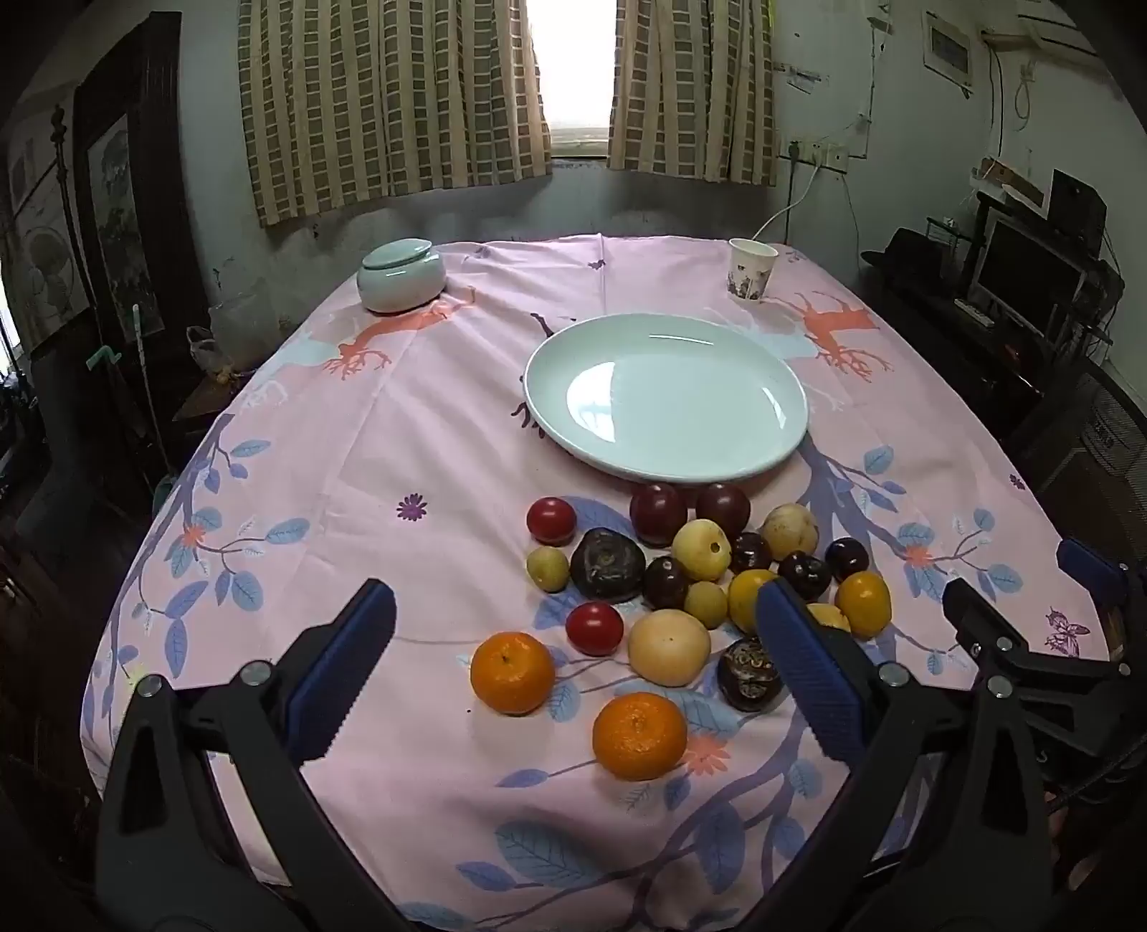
Prompt: In this image, is the red tomato near (x=595, y=629) narrower than 2 centimeters? Answer yes or no.
Response: No.

Prompt: quick check: the pale round fruit near (x=671, y=645) or the white plate closer to cam?
Response: The pale round fruit.

Prompt: Determine whether the white bowl near (x=403, y=273) or the red tomato near (x=595, y=629) is closer to the camera.
Response: The red tomato.

